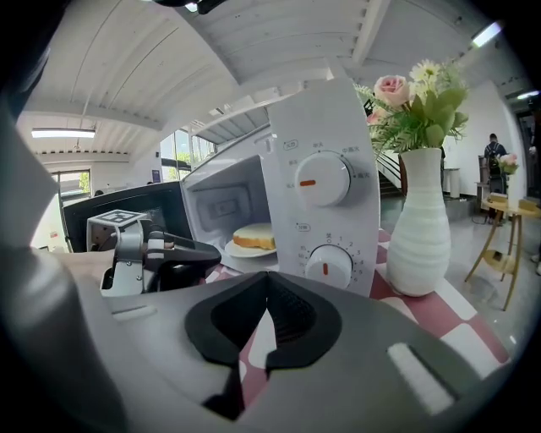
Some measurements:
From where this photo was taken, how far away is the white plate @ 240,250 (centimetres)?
approx. 24.6 cm
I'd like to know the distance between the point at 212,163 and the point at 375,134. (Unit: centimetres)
approx. 27.8 cm
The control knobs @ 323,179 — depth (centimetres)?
approx. 8.0 cm
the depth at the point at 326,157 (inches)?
approx. 3.0 in
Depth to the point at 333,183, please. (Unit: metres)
approx. 0.078 m
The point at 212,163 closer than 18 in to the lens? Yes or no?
yes
